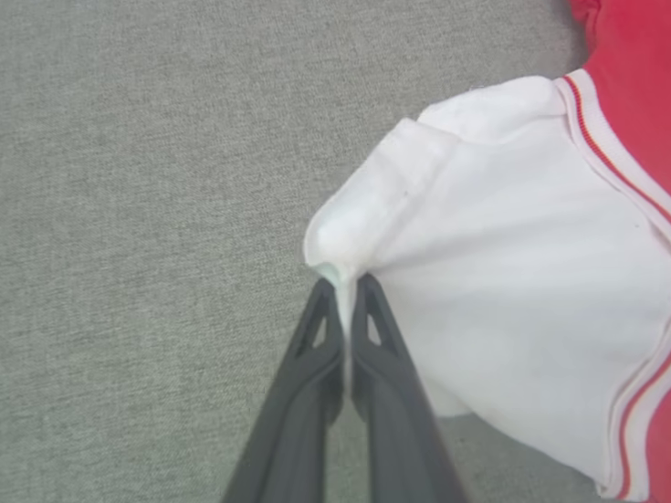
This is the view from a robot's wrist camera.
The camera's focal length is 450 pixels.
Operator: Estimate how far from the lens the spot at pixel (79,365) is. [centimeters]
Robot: Estimated at 15.8 centimeters.
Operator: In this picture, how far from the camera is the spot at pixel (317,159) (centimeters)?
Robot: The depth is 18.6 centimeters.
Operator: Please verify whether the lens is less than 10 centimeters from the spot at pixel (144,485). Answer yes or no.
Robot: No
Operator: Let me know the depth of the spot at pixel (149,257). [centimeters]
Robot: Somewhere near 17.2 centimeters.
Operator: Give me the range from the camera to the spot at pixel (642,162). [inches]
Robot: Close to 6.3 inches.
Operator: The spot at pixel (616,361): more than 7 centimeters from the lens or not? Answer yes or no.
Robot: Yes
